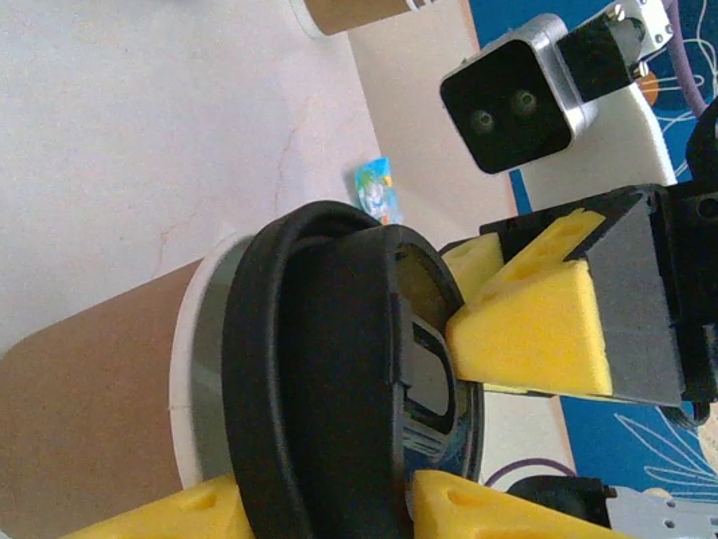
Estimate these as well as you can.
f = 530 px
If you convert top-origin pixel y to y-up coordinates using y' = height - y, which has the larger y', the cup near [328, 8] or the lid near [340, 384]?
the cup
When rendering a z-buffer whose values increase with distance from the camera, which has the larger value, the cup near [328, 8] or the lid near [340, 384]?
the cup
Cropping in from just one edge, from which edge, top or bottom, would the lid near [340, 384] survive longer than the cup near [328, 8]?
top
